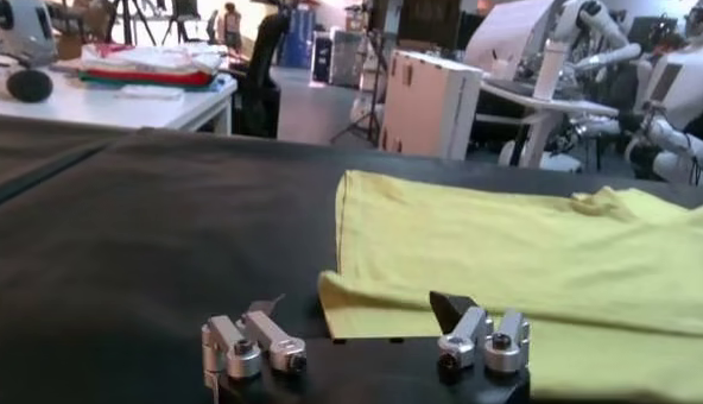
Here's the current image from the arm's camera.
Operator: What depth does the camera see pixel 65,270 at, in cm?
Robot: 28.5
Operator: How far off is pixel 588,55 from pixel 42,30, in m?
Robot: 3.461
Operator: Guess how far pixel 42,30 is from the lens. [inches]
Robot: 86.7
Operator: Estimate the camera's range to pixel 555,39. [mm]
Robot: 2715
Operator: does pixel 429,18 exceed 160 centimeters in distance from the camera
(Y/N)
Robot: Y
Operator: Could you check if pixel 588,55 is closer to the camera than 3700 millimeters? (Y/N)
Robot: Y
